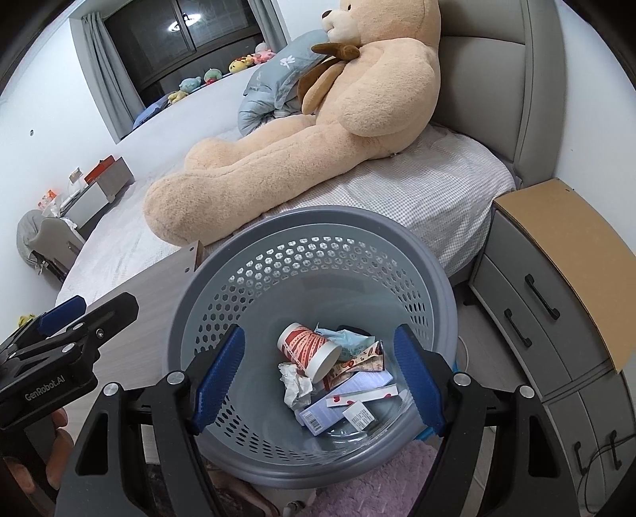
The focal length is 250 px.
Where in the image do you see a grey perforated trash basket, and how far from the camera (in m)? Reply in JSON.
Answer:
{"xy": [310, 227], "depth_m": 0.275}

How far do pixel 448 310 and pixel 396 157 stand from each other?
0.534 metres

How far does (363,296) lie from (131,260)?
2.336 feet

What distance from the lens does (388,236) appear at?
0.220 metres

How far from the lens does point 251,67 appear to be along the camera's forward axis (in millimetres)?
1274

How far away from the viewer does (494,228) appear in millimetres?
480

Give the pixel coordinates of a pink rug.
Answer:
[378,489]

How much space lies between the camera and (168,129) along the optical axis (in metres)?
1.273

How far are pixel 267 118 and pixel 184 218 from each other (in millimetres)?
830

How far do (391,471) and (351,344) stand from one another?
203 mm

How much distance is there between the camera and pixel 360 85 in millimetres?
369

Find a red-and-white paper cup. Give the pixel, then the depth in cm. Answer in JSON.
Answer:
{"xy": [308, 352], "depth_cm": 33.1}

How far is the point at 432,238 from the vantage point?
1.563 ft

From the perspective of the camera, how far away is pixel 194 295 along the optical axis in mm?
244

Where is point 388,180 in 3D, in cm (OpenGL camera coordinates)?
(15.6, 20.4, -50.6)

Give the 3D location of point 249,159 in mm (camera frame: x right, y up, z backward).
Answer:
(-152, 246, -480)

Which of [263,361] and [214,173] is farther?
[214,173]

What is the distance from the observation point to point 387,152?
0.538 meters

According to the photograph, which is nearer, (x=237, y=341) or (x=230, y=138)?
(x=237, y=341)

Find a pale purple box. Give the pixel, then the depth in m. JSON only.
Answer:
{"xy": [320, 415], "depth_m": 0.319}

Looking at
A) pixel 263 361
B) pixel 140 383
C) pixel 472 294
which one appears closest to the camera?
pixel 140 383
